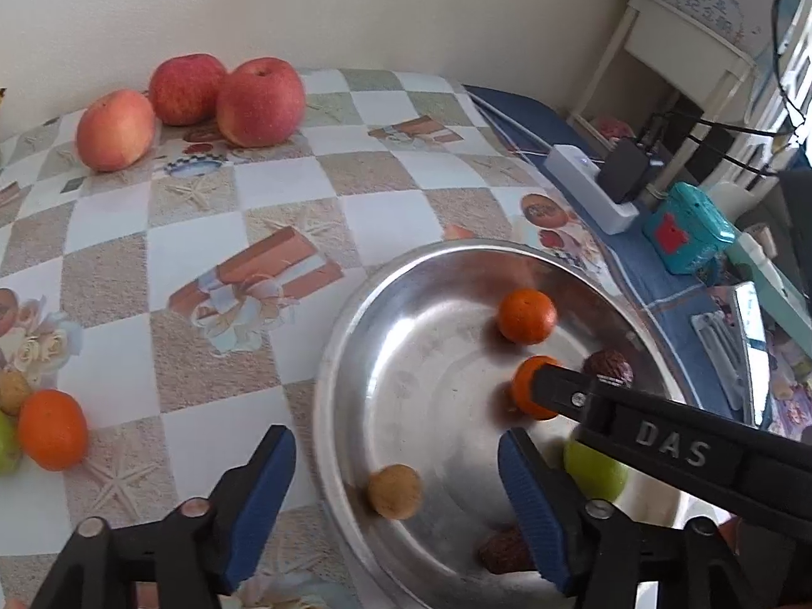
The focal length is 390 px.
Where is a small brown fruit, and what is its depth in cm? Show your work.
Position in the image: (394, 492)
Edge pixels: (365, 492), (422, 492)
Apparent span = 422 − 365 = 57 px
Real span ≈ 2.4 cm
Distance = focal length × real span ÷ apparent span = 390 × 2.4 ÷ 57 = 16.4 cm
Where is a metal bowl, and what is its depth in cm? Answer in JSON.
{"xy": [360, 353], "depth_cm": 18.8}
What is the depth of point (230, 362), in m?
0.187
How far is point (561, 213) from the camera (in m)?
0.316
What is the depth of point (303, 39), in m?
0.339
